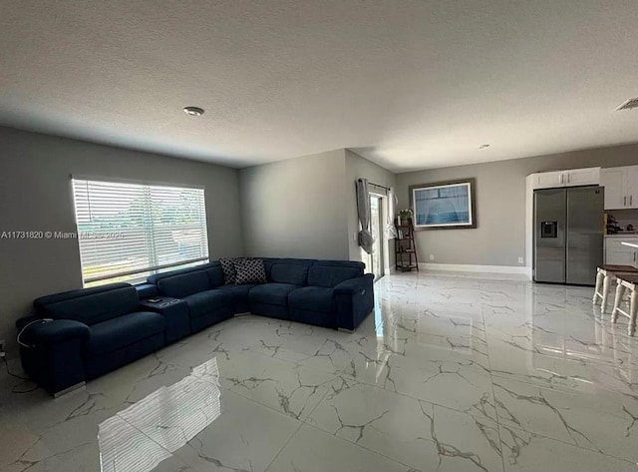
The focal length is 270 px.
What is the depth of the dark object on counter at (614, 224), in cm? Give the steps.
Edges: (610, 214), (610, 234)
True size ≈ 37.1 cm
Size in the image = 234 − 214 = 20 px
Depth = focal length × true size / size in the image = 270 × 37.1 / 20 = 500.9 cm
